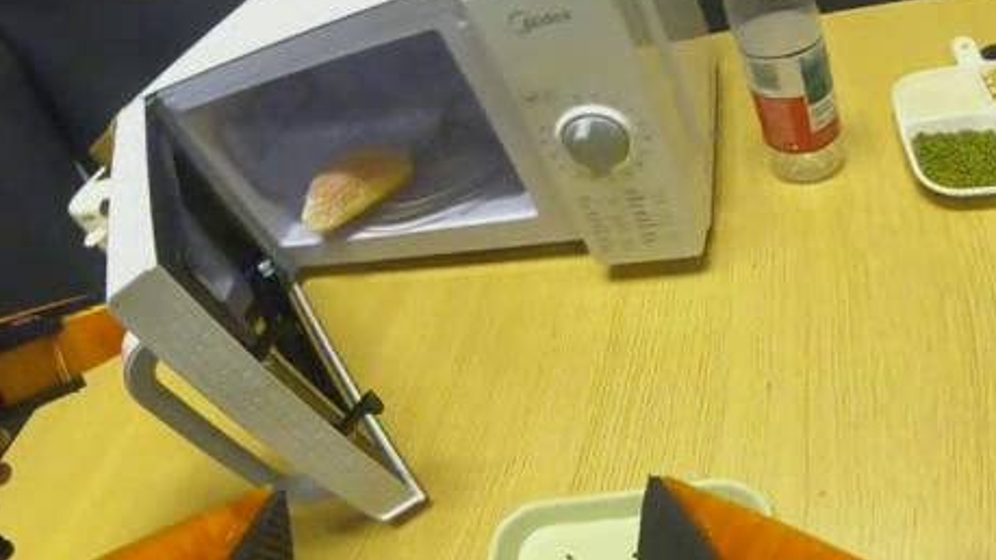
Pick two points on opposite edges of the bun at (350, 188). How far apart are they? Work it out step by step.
Actual size ≈ 11.1 cm
Edge pixels: (303, 217), (405, 156)
Size in pixels = √((405 − 303)² + (217 − 156)²) = 119 px
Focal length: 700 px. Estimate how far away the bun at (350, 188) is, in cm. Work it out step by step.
Distance from the camera = focal length × actual size ÷ size in pixels = 700 × 11.1 ÷ 119 = 65.3 cm
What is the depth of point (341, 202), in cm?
60.0
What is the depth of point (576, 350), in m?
0.45
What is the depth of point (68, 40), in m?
0.97
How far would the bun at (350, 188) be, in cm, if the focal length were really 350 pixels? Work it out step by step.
Distance from the camera = focal length × actual size ÷ size in pixels = 350 × 11.1 ÷ 119 = 32.6 cm
